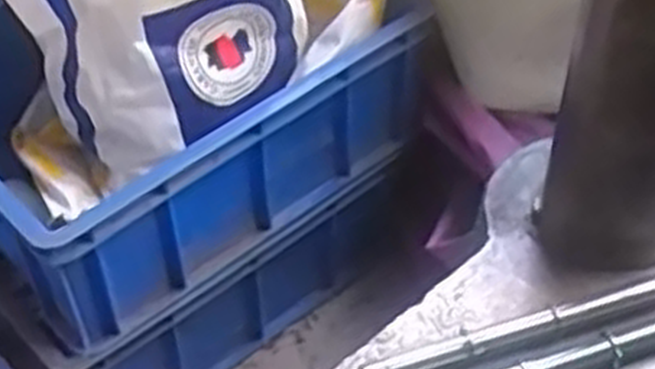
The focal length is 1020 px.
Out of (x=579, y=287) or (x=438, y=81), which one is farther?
(x=438, y=81)

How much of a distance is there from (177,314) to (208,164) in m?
0.146

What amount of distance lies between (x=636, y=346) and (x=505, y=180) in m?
0.113

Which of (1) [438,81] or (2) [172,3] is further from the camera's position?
(1) [438,81]

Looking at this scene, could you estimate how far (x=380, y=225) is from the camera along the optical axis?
3.181 ft

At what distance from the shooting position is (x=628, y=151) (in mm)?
429

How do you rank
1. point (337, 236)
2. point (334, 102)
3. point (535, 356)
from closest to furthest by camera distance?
point (535, 356), point (334, 102), point (337, 236)

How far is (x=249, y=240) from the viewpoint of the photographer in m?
0.865

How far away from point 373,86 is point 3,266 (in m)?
0.360

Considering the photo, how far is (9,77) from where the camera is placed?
3.016 ft

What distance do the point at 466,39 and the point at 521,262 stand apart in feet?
1.451

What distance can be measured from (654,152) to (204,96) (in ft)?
1.497

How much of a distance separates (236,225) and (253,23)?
16.4 cm

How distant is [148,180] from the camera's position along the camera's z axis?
726 mm

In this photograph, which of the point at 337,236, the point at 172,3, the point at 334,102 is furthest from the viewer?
the point at 337,236

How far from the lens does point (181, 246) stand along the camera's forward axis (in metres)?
0.804

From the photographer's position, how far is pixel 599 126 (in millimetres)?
422

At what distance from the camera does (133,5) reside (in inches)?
29.71

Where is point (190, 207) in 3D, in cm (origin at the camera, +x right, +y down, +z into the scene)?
(-10.6, 1.8, 78.4)

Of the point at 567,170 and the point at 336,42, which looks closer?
the point at 567,170

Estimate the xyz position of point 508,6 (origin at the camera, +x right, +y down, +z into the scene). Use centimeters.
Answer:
(14.9, -14.6, 85.4)

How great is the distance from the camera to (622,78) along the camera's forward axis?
400 millimetres

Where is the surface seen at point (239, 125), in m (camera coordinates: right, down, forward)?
(-0.067, -0.045, 0.774)
